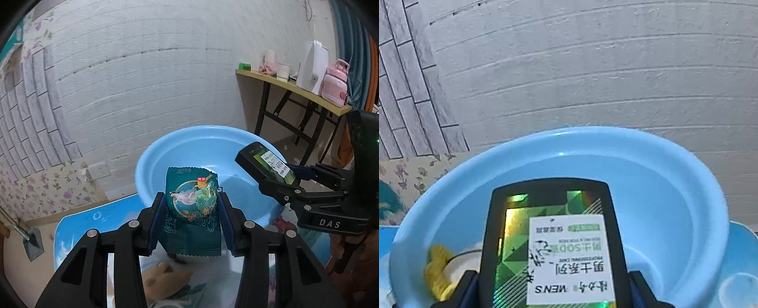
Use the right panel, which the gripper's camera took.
(1) Say how much deeper the basin at x=696, y=183 sits than the black bottle at x=556, y=272. [centimetres]
Solution: 10.0 cm.
(2) Determine whether the point at x=680, y=13 is located at a distance greater than 110 cm from the camera.
Solution: No.
(3) Quick one: the point at x=416, y=245 or the point at x=577, y=145, which is farther out from the camera?
Solution: The point at x=577, y=145.
(4) Camera-to-small blue picture-printed table at x=752, y=258 range, in centimetres?
Solution: 22.5 cm.
(5) What distance separates the point at x=607, y=70 from the camera, in centimetres?
Solution: 65.5 cm.
